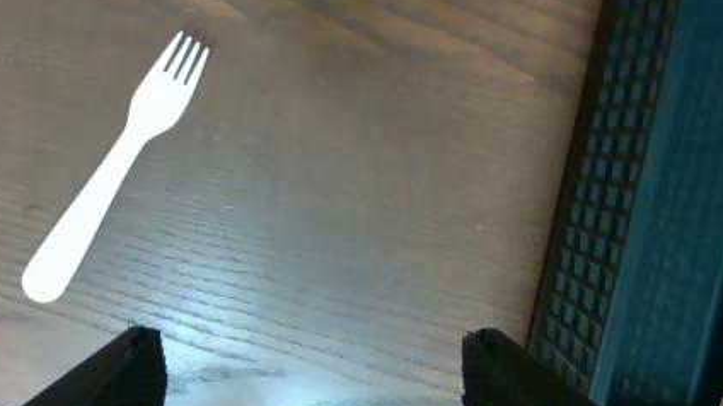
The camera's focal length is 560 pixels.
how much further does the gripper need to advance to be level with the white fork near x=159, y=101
around 20.5 cm
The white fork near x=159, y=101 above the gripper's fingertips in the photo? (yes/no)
yes
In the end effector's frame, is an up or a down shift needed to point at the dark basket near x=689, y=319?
down
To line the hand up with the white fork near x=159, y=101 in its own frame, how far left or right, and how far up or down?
left by 7.7 cm, then down by 2.8 cm
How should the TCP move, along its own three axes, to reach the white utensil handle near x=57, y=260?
left by 13.2 cm, then down by 10.5 cm, then forward by 17.0 cm
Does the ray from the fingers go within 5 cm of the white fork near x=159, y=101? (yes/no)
no
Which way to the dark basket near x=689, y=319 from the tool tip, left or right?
right
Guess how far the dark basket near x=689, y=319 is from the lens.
around 30.8 cm
